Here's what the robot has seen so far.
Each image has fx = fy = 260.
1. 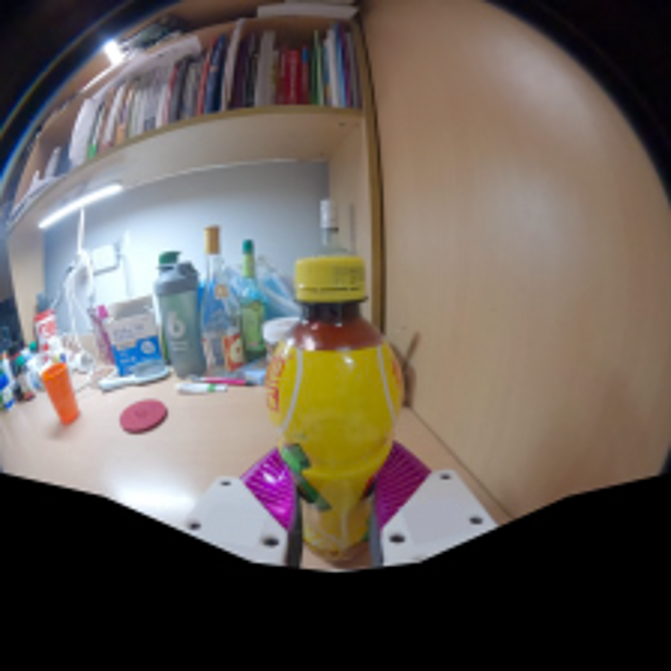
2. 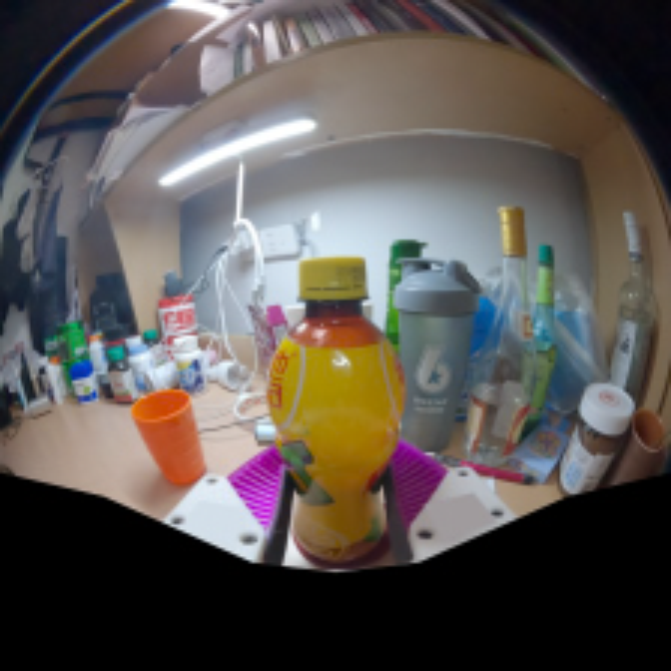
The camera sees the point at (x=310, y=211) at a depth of fifty-six centimetres.
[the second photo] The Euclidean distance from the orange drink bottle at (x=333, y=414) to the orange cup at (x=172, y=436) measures twenty-two centimetres.
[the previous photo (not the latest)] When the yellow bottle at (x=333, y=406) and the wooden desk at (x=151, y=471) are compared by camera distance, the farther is the wooden desk.
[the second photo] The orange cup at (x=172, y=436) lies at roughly twenty centimetres from the camera.
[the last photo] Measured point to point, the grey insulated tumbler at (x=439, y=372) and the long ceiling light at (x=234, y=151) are forty-four centimetres apart.
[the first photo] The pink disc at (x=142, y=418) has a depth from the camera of thirty centimetres.
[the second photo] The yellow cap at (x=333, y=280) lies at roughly eight centimetres from the camera.
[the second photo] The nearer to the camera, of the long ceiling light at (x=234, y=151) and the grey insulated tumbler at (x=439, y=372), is the grey insulated tumbler.
